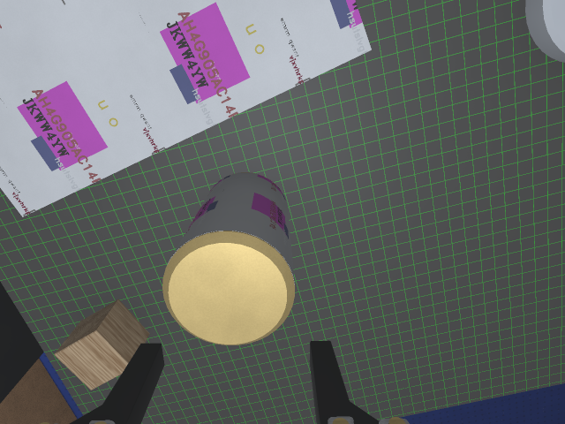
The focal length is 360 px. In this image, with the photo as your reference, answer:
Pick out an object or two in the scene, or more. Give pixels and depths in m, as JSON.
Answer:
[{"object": "can", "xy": [234, 264], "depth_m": 0.171}, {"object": "cube", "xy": [102, 344], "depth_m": 0.282}]

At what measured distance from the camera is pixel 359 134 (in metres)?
0.272

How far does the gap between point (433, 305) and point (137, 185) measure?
27.4 cm

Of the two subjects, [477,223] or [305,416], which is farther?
[305,416]

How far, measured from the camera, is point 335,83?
259mm

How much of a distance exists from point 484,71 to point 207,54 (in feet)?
0.643

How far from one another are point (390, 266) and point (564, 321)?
0.582 ft

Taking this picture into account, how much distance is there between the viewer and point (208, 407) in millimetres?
364

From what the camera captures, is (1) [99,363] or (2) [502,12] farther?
(1) [99,363]

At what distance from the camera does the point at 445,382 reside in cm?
35.8

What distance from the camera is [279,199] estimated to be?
10.05 inches

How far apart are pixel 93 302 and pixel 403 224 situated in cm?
27.6

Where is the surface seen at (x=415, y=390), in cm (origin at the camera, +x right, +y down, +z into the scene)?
(13.2, 17.8, 36.1)

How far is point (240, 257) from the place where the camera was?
0.170 meters

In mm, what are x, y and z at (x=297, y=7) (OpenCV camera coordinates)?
(10, -137, 242)

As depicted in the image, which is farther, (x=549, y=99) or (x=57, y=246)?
(x=57, y=246)

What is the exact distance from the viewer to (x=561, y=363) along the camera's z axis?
0.352 meters

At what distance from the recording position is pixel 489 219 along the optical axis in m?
0.298
